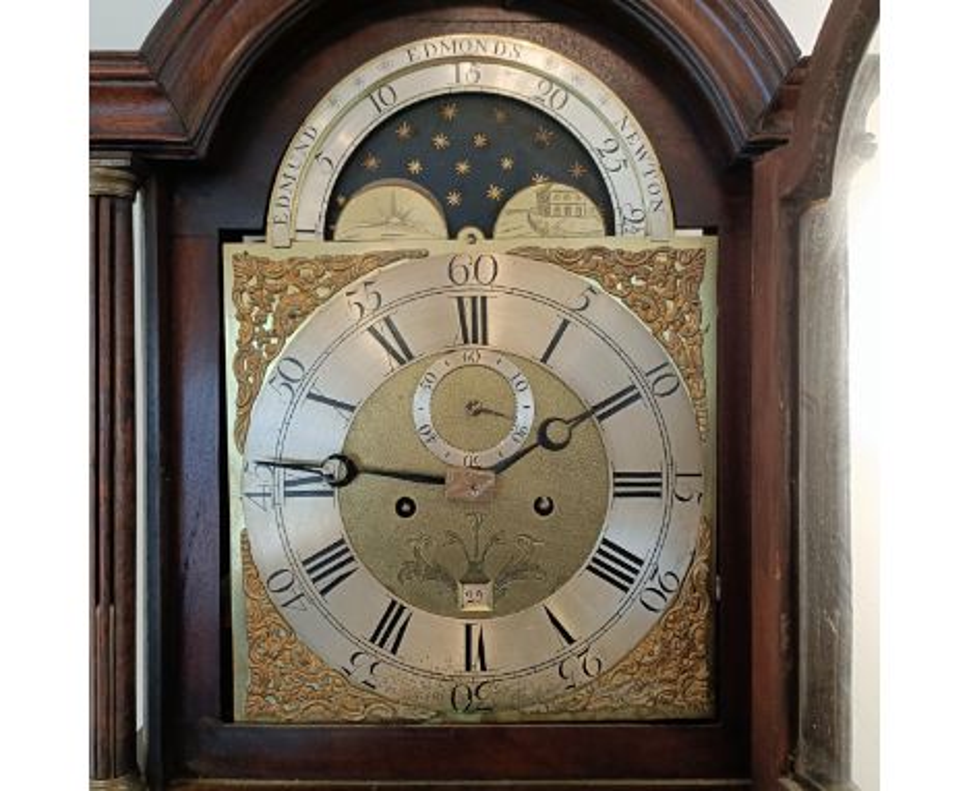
The distance from the camera to the clock dial seen at (485, 512) comes out to 1.15 meters.
In this image, the depth of pixel (642, 268) is roughly 1.15 meters.
The distance from the camera to pixel (253, 185) comes out to 1.16 meters.
The lunar arc dial seen at (471, 77) is at a depth of 1.16 meters.
